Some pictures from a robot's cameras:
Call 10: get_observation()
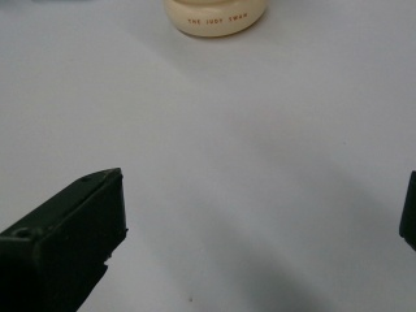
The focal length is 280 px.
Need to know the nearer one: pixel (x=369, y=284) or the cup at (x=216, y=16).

Pixel (x=369, y=284).

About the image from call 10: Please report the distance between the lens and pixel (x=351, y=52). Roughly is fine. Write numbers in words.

Twenty-three centimetres.

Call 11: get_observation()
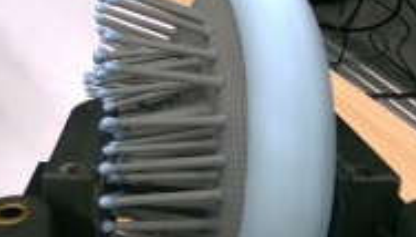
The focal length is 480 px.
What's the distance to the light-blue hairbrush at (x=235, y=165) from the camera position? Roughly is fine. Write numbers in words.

Eight centimetres.

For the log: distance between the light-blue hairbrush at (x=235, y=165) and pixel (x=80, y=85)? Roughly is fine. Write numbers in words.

Forty centimetres.

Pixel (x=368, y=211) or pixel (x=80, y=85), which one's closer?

Pixel (x=368, y=211).

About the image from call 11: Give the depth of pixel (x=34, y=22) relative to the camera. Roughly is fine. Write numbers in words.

Fifty centimetres.

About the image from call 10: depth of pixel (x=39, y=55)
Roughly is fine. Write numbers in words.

Thirty centimetres.

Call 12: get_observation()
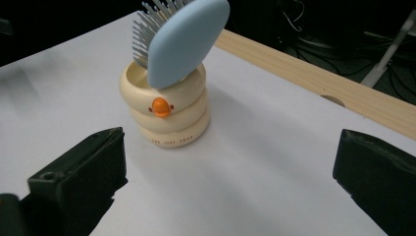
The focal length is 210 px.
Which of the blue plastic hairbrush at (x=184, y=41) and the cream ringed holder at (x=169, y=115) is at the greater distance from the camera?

The cream ringed holder.

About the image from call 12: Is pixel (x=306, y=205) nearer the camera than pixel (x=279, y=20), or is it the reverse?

Pixel (x=306, y=205).

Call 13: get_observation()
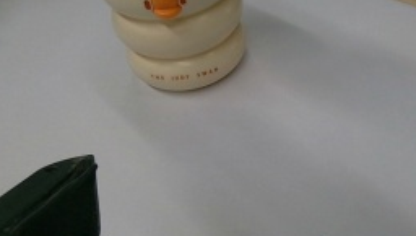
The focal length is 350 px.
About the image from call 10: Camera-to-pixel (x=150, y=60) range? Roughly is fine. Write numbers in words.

Twenty-seven centimetres.

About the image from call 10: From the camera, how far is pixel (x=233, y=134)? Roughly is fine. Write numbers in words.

Twenty centimetres.

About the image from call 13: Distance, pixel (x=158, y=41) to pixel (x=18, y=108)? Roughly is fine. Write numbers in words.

Fifteen centimetres.

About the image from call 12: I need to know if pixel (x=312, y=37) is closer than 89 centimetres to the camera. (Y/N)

N.

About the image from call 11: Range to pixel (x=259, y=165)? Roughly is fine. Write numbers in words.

Seven centimetres.

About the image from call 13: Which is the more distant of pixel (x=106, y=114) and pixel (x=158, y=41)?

Pixel (x=106, y=114).

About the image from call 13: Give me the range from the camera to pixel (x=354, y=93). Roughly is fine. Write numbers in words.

Twenty-six centimetres.

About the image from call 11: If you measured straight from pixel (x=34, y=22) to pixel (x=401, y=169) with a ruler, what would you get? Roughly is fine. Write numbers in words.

Thirty-nine centimetres.

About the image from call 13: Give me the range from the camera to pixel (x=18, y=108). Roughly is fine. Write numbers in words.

Thirty-two centimetres.

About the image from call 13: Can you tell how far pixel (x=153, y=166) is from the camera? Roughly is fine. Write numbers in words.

Twenty-five centimetres.

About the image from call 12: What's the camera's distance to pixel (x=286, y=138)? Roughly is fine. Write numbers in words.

Twenty-eight centimetres.

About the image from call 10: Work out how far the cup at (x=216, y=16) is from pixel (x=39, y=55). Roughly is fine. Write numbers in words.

Nineteen centimetres.

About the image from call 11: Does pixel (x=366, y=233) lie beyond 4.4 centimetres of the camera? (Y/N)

Y.

